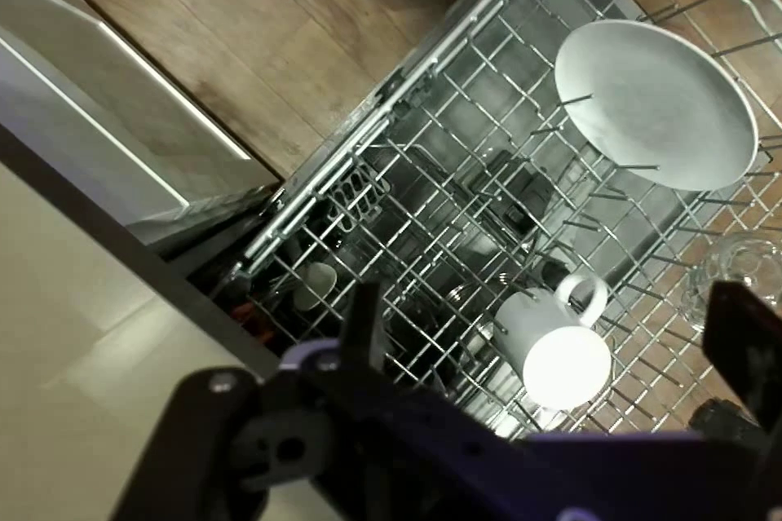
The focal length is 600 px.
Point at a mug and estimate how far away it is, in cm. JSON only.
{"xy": [553, 349], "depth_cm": 52.0}
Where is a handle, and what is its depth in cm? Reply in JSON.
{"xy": [572, 280], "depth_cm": 58.7}
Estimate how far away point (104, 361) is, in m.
0.28
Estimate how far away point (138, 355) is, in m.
0.28
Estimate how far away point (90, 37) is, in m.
0.78
